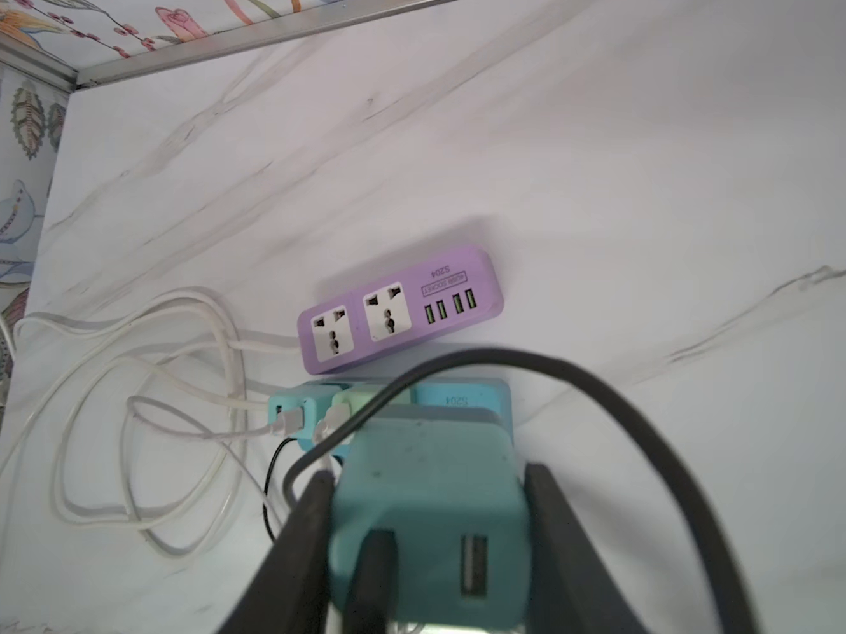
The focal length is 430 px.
Should the photographer's focus distance for the teal charger block at [430, 482] be set farther or nearer compared with that for the purple power strip at [443, 294]?
=> Nearer.
If a flash went off at the camera, which object would its light reach first, the purple power strip at [443, 294] or the teal charger block at [430, 482]?
=> The teal charger block.
